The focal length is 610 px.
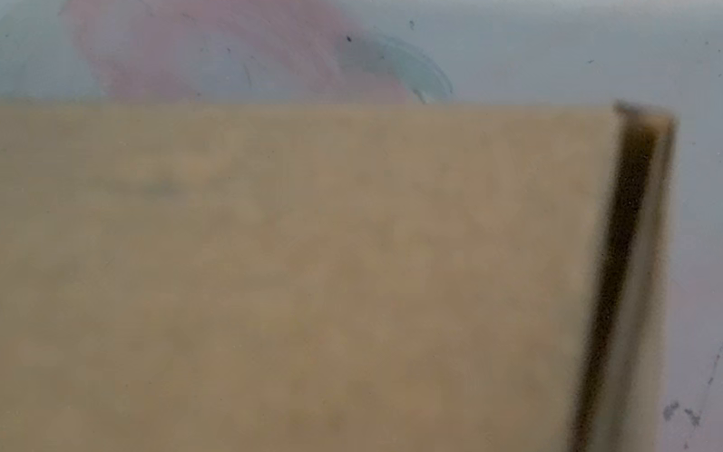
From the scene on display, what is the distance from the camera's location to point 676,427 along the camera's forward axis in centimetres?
14.1

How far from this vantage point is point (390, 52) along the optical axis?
8.82 inches

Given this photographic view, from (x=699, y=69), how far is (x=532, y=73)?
0.172 ft

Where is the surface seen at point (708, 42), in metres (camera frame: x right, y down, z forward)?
(0.106, -0.054, 0.172)

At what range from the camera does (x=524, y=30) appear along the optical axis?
20.3 cm

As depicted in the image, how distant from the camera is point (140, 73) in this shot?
27.3cm

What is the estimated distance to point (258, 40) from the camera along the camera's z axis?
0.828ft

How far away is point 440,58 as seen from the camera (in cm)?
21.4

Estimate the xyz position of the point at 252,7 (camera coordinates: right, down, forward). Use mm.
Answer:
(-36, -76, 259)

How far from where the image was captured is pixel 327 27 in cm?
24.0

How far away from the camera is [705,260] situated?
15.1 centimetres

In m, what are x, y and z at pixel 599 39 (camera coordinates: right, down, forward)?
(0.076, -0.056, 0.189)

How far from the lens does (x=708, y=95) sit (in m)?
0.166
